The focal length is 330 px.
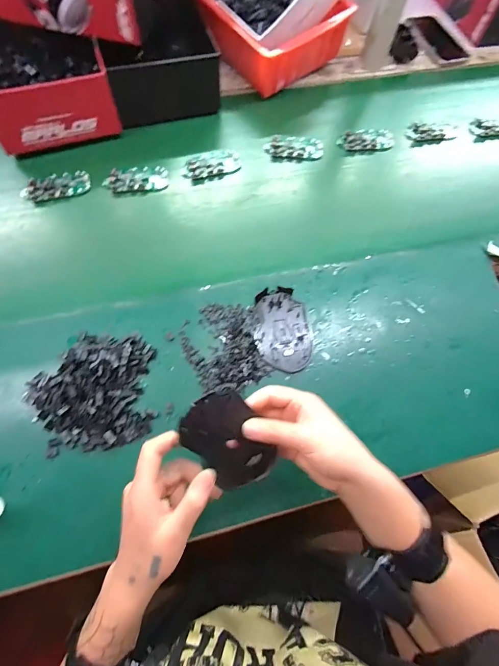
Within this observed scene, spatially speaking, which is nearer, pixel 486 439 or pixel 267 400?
pixel 267 400

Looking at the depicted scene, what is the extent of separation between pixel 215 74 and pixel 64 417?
573mm

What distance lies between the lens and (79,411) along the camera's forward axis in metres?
0.387

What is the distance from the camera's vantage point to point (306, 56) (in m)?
0.599

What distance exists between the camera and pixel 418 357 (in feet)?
1.472

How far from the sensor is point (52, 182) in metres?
0.519

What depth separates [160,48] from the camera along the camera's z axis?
23.63 inches

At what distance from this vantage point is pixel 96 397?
15.41 inches

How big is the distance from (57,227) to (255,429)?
43.8cm

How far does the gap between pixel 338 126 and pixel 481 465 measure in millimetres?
683

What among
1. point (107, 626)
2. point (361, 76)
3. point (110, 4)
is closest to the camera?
point (107, 626)

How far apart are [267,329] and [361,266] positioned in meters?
0.177

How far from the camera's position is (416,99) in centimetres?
66.7

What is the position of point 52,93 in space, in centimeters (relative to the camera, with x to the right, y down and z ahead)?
(-28.7, -34.8, 48.2)

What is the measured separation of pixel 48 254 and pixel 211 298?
24.9cm

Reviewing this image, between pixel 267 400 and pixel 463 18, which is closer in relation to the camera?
pixel 267 400

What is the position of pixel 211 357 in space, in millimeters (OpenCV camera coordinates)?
(-49, 31, 429)

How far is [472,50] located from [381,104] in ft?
0.889

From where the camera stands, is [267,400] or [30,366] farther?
[30,366]

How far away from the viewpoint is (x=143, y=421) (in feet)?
1.300

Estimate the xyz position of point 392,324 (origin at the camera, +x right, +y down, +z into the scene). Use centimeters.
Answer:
(20.1, -1.3, 46.6)

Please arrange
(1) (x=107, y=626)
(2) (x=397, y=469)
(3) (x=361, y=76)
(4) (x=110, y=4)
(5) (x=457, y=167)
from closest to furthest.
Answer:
(1) (x=107, y=626) < (2) (x=397, y=469) < (4) (x=110, y=4) < (5) (x=457, y=167) < (3) (x=361, y=76)

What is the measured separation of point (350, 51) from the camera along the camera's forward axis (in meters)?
0.704
